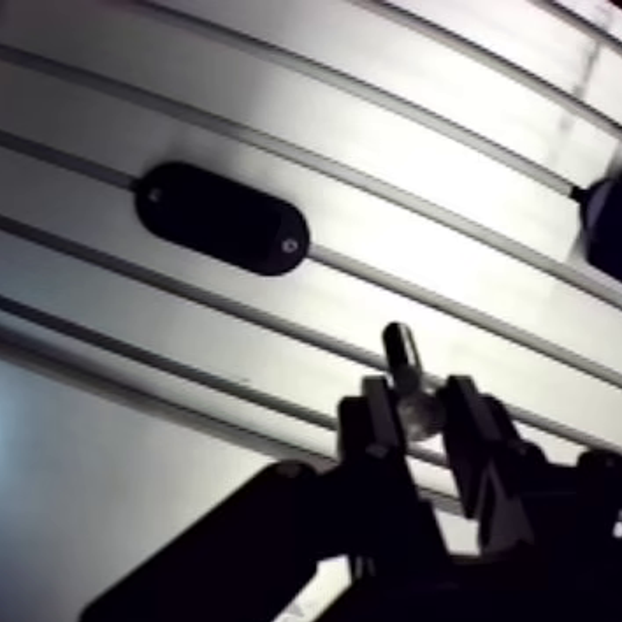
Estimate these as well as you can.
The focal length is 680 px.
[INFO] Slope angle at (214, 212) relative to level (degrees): 30 degrees
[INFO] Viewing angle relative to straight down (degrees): 16 degrees
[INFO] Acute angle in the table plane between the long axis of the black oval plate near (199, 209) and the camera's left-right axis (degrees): 24 degrees
